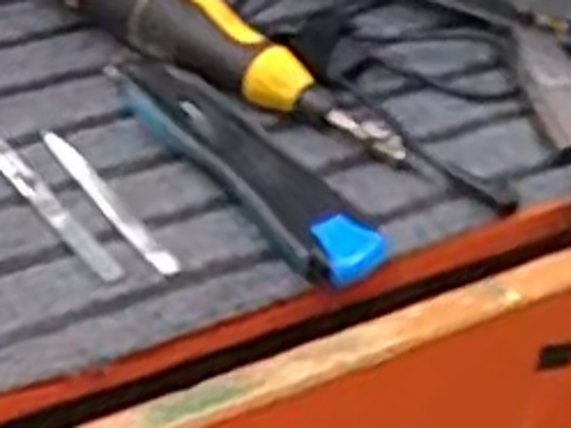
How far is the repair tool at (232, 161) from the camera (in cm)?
55.5
